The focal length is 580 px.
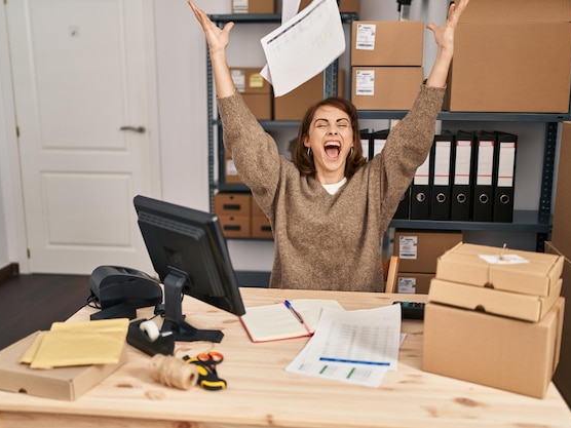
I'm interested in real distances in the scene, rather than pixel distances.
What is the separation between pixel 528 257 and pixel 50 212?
362 centimetres

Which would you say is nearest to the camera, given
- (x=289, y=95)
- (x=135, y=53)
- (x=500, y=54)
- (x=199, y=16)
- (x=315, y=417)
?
(x=315, y=417)

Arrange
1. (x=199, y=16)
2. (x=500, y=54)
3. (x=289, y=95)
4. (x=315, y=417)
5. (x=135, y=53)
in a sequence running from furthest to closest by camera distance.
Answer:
(x=135, y=53), (x=289, y=95), (x=500, y=54), (x=199, y=16), (x=315, y=417)

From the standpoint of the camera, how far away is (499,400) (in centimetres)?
109

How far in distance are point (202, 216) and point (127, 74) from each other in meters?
2.93

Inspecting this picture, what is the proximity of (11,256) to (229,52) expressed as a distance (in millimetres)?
2136

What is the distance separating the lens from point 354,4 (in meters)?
3.22

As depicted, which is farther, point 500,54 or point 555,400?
point 500,54

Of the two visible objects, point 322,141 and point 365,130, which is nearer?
point 322,141

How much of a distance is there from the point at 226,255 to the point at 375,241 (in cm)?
75

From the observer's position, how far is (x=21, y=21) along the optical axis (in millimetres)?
3850

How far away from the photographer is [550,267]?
114cm

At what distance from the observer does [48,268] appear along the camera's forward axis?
4.18m

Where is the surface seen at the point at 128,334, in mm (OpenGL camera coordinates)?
(-363, -278, -1354)

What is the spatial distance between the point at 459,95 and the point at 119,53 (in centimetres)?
235

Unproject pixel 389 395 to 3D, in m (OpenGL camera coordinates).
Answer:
(0.20, -0.35, -1.11)

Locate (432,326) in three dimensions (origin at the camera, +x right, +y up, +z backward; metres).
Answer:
(0.30, -0.23, -1.18)

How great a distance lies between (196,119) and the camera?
3839 mm

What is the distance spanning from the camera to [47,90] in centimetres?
395

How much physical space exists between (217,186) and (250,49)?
915 millimetres

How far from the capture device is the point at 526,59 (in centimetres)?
238

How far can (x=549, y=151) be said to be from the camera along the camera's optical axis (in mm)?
2672

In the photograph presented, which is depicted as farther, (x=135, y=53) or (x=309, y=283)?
(x=135, y=53)
